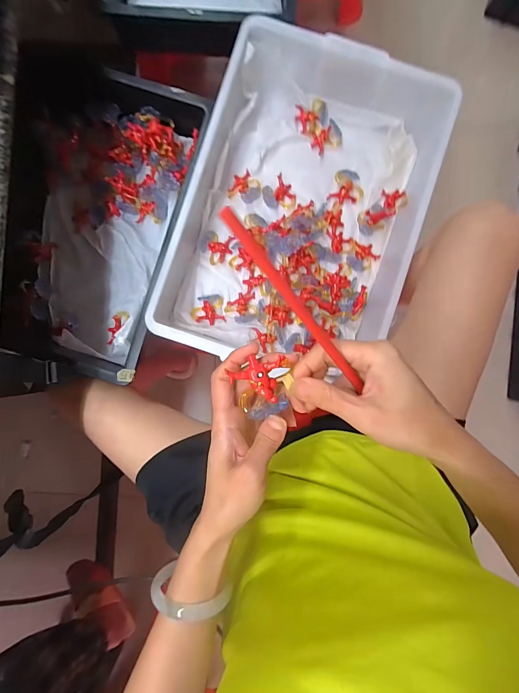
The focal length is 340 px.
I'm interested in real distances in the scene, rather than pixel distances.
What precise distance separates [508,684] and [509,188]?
1.412 metres

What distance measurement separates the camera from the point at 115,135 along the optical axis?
1.940 feet

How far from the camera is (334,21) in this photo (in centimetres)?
119.3

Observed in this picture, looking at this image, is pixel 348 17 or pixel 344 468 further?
pixel 348 17

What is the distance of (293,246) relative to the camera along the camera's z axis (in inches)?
21.34

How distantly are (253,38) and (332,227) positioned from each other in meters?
0.306

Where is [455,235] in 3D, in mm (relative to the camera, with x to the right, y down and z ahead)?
(243, -137, 425)

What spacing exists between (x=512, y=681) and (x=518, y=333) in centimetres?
114.5

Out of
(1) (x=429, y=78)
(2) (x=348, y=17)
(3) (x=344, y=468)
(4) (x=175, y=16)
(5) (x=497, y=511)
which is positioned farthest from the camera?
(2) (x=348, y=17)

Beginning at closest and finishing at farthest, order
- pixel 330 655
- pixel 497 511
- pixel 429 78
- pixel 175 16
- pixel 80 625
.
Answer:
pixel 330 655, pixel 497 511, pixel 429 78, pixel 175 16, pixel 80 625

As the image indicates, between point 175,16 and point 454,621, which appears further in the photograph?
point 175,16

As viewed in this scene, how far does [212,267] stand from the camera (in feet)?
1.964

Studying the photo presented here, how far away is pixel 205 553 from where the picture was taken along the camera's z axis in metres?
0.264

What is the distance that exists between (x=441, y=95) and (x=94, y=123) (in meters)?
0.551

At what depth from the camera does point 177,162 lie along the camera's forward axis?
577 millimetres

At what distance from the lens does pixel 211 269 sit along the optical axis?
59.8 centimetres

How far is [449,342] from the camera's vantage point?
42.7 cm

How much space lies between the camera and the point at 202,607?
0.283 metres

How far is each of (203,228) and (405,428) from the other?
47.5 cm

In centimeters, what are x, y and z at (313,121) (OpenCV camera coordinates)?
(9.5, -39.4, 60.2)

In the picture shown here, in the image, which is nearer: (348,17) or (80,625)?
(80,625)

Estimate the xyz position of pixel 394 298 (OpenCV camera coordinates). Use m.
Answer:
(0.199, -0.070, 0.506)

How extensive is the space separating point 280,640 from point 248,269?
500 mm
